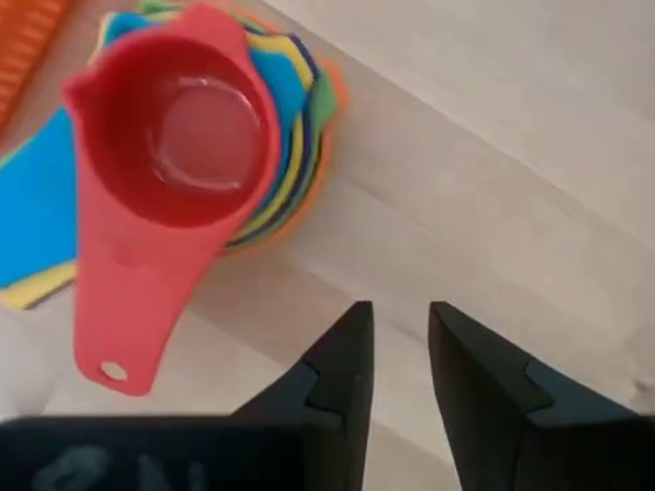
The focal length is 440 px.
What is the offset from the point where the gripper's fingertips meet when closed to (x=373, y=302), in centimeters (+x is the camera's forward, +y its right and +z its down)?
(10.2, 0.2, 0.8)

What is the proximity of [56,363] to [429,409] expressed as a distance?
0.604ft

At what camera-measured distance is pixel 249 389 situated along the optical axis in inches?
8.68

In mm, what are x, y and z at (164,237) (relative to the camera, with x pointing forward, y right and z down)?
(145, -51, -2)

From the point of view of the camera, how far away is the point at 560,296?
0.656 feet

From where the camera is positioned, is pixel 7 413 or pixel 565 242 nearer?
pixel 565 242

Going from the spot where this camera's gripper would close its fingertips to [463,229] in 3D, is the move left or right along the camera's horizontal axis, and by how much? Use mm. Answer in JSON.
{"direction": "right", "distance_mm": 43}

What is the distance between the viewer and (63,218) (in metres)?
0.155

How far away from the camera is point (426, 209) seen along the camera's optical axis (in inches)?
7.94

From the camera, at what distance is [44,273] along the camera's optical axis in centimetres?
16.3

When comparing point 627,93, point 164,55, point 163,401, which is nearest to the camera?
point 164,55

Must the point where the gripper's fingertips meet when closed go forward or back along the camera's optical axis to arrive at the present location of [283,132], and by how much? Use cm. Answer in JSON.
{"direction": "forward", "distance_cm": 2.9}

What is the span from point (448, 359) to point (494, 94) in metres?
0.146

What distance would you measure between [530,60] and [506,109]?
2.3 cm

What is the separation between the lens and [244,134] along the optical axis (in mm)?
148

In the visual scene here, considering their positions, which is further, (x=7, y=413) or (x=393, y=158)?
(x=7, y=413)

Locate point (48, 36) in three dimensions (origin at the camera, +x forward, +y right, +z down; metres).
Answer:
(0.203, -0.121, -0.091)

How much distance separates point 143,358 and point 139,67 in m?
0.097

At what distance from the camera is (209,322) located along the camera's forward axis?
218 millimetres

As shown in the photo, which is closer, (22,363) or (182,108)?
(182,108)

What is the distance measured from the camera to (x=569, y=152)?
19.2 cm

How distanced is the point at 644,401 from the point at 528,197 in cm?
11.7

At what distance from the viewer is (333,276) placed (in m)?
0.210

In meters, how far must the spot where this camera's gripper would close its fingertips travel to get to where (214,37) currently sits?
0.096

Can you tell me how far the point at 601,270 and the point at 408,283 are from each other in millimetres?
91

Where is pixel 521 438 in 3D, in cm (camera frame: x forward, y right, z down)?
(5.9, 2.7, 2.7)

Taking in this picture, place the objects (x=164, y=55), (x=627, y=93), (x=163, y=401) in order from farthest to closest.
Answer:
(x=163, y=401) > (x=627, y=93) > (x=164, y=55)
